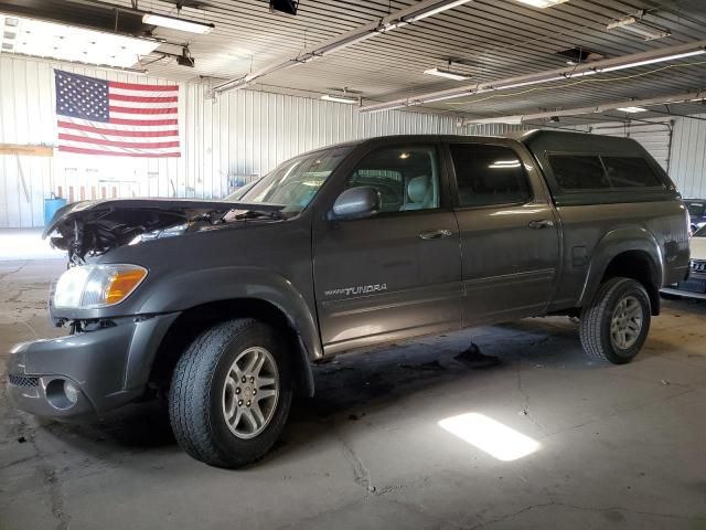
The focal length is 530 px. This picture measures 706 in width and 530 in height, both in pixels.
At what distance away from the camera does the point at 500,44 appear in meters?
11.3

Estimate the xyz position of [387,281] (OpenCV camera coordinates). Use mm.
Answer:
(216, 99, 3318)

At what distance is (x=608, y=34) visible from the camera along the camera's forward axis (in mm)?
10508

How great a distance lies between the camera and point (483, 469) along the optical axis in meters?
2.88

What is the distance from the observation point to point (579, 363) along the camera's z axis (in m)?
4.81

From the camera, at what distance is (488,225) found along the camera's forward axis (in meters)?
3.75

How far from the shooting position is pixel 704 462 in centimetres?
299

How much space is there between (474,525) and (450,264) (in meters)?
1.67

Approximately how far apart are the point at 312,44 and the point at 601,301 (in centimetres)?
896

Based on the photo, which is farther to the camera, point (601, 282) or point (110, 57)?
point (110, 57)

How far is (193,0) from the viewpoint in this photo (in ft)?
29.2

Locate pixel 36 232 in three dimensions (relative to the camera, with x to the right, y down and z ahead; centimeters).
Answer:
(-836, -86, 1413)

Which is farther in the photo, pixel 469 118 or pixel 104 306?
pixel 469 118

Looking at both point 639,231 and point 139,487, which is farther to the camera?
point 639,231

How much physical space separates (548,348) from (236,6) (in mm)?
7615

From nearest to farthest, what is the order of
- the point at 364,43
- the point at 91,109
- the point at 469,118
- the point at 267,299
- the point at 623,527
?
1. the point at 623,527
2. the point at 267,299
3. the point at 364,43
4. the point at 91,109
5. the point at 469,118

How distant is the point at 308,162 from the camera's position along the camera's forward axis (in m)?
3.91

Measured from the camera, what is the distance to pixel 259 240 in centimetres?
292

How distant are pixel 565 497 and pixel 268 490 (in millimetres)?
1462

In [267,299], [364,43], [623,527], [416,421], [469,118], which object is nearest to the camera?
[623,527]

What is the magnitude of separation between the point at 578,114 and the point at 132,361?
61.7 feet

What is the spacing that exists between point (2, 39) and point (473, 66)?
1044 cm

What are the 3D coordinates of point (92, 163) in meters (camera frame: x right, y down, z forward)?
(-7.14, -2.76, 14.62)
